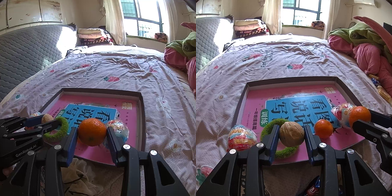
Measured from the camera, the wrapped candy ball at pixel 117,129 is 6 in away.
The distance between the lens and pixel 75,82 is 18 in.
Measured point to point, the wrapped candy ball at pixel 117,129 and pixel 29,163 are 6 in apart.
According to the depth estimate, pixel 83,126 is 4 in from the camera.
